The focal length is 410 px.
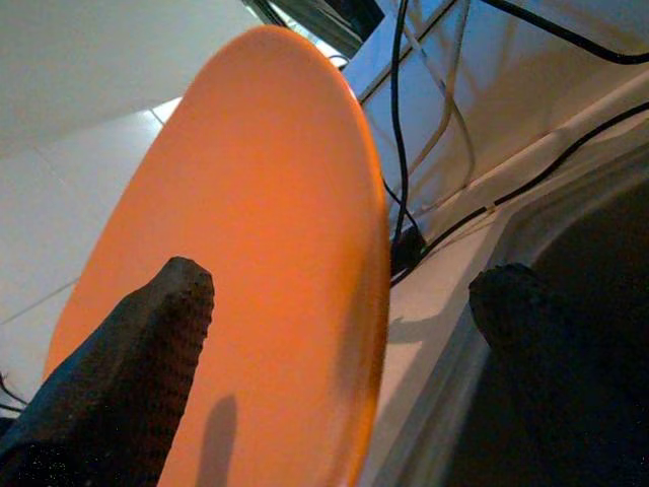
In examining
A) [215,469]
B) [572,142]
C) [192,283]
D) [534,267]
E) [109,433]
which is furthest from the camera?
[572,142]

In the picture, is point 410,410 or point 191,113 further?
point 410,410

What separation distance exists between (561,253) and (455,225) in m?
0.175

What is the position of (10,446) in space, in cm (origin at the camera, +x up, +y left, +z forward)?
(-2.6, 3.9, 5.1)

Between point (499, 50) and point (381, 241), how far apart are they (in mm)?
381

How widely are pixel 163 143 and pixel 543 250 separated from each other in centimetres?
28.0

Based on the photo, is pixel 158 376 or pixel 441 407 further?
pixel 441 407

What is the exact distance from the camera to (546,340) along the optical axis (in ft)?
0.249

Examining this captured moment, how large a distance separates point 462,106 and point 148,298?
428mm

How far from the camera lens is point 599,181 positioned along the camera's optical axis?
12.78 inches

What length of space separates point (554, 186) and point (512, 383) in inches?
14.53

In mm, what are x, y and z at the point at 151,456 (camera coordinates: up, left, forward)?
(-35, 28, 64)

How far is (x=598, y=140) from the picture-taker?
0.373 metres

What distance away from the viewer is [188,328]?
0.267ft

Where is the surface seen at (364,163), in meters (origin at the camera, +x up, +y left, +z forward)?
(0.017, -0.009, 0.093)

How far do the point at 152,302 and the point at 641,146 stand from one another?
376 mm

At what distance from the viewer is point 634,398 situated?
0.208 ft

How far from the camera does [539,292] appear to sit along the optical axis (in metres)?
0.090

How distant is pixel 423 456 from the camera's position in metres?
0.206

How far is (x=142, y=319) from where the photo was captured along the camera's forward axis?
71 mm

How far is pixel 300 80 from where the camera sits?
0.418 ft

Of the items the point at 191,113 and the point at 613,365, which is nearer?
the point at 613,365

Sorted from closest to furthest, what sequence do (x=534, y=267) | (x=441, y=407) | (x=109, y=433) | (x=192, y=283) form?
(x=109, y=433) < (x=192, y=283) < (x=441, y=407) < (x=534, y=267)
